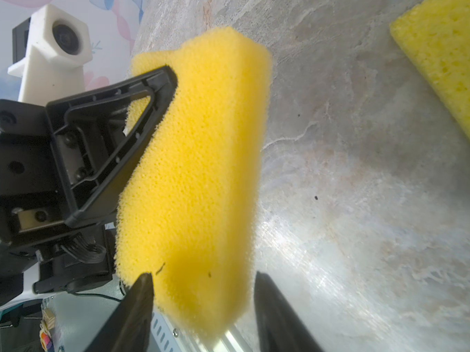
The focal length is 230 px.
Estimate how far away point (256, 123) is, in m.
0.093
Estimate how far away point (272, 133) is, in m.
0.257
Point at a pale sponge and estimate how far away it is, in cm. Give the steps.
Location: (187, 200)
Edges: (177, 323), (205, 33)
Size in the image = √((205 − 177)² + (323 − 33)²) = 291 px
Real size ≈ 11.6 cm
Depth = focal length × real size / size in the image = 230 × 11.6 / 291 = 9.2 cm
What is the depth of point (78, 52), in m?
0.171
